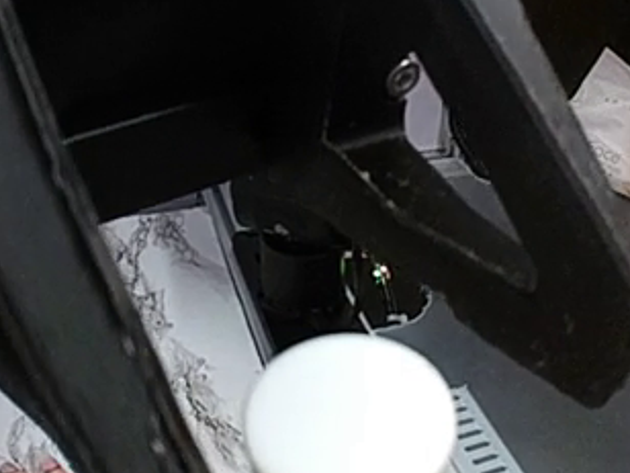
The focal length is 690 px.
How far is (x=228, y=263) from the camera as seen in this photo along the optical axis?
0.574m

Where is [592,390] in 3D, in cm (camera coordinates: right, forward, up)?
(2.9, 6.8, -1.6)

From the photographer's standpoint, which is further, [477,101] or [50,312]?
[477,101]

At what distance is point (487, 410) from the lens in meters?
0.450

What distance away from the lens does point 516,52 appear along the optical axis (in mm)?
69

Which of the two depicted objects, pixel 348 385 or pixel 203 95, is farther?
pixel 203 95

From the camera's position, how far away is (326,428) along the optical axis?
46 mm

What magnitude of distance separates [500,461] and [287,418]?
0.407 metres

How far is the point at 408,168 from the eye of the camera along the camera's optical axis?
107 millimetres

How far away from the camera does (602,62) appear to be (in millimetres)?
686

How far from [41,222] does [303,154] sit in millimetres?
72

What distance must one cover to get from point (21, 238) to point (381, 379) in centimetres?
2.7

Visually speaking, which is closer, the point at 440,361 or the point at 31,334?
the point at 31,334

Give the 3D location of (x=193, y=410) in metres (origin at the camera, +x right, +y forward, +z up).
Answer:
(-0.080, 0.439, -0.114)

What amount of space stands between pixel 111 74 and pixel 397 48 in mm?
45

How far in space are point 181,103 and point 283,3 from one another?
0.078 ft

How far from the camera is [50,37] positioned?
9.4 centimetres

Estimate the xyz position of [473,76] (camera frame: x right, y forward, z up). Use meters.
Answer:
(0.017, 0.072, 0.017)

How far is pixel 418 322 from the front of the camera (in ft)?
1.727

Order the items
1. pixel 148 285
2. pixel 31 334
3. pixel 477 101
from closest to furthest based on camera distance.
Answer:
pixel 31 334 < pixel 477 101 < pixel 148 285

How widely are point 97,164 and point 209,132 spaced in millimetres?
21

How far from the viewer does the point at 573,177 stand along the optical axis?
0.209 ft

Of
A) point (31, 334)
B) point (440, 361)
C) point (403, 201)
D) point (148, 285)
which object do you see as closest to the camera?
point (31, 334)
